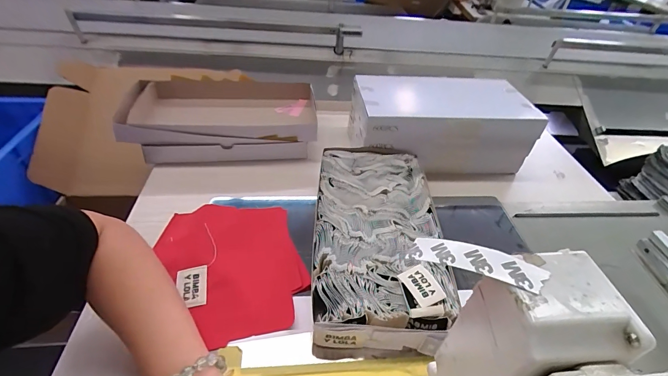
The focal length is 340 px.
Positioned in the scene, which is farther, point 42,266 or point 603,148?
point 603,148

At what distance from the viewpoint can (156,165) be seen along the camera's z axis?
57.7cm

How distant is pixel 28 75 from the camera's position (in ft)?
2.946

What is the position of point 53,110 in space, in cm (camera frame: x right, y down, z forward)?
(-65.8, -18.2, 79.0)

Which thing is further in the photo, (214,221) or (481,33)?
(481,33)

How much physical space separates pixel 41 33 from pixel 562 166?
1.387 meters

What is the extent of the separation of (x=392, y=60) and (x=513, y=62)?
0.474 metres

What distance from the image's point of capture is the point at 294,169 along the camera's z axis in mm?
599

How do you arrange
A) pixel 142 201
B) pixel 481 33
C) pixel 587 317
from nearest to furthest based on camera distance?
pixel 587 317
pixel 142 201
pixel 481 33

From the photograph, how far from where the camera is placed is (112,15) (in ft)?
3.077

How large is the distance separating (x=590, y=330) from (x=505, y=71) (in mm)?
1343

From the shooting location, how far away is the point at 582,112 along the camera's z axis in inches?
44.30

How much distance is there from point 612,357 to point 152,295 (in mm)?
334

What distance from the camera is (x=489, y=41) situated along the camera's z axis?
5.030 feet

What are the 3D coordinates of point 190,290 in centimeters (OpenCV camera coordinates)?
(-16.5, 11.8, 38.7)

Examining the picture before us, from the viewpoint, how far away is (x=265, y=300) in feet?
1.280

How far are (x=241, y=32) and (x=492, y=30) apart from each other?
1102 millimetres

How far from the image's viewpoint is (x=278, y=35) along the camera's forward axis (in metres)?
1.067

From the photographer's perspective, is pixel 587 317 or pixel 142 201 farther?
pixel 142 201

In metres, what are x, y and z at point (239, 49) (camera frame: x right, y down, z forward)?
(-0.300, -0.441, 1.069)

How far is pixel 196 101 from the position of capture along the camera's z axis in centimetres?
66.7

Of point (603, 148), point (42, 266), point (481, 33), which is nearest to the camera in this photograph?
point (42, 266)

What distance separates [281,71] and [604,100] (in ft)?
4.344
